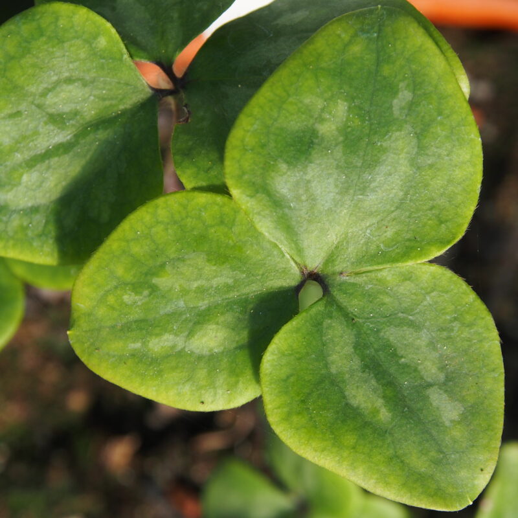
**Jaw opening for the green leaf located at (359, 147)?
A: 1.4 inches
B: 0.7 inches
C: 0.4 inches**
A

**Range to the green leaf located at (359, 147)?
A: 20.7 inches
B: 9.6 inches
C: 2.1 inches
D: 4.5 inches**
D

